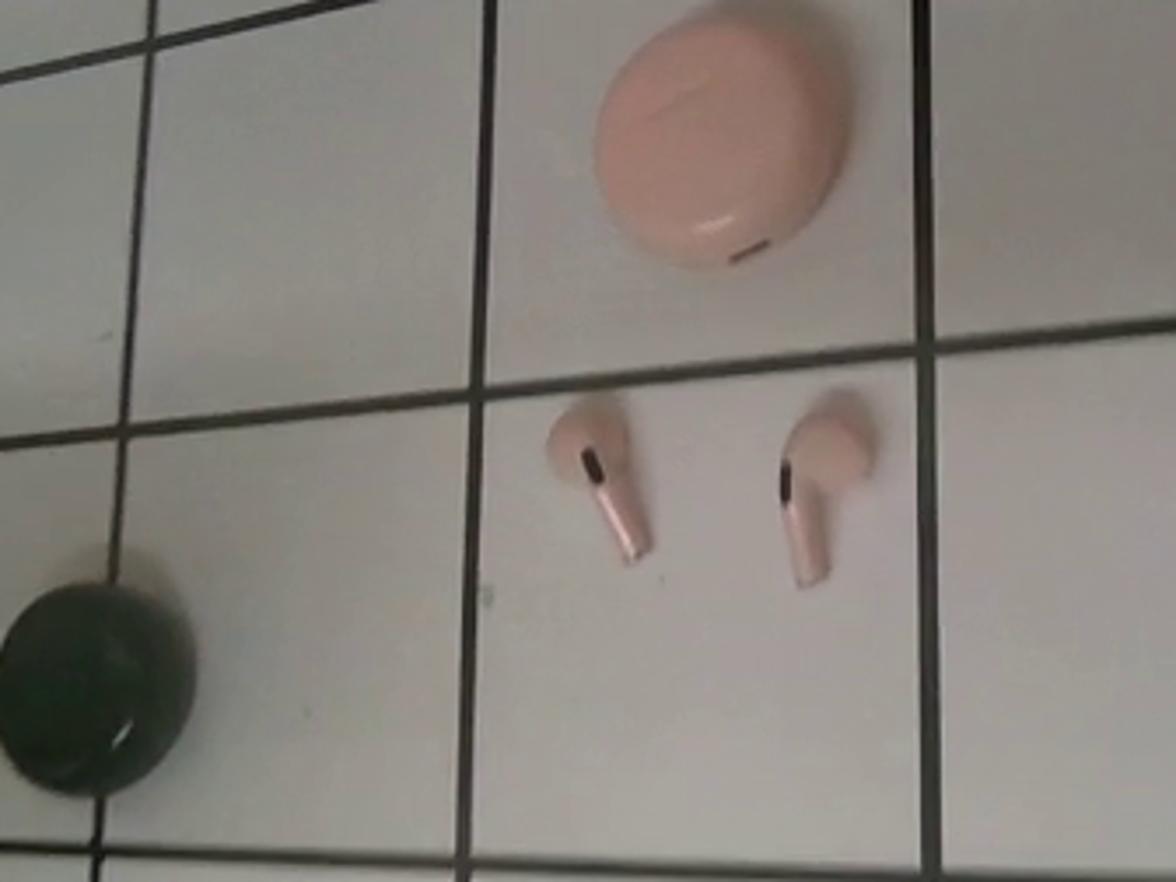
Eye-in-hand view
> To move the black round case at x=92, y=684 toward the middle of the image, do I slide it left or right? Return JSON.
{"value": "right"}
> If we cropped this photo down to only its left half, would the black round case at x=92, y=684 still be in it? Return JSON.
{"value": "yes"}
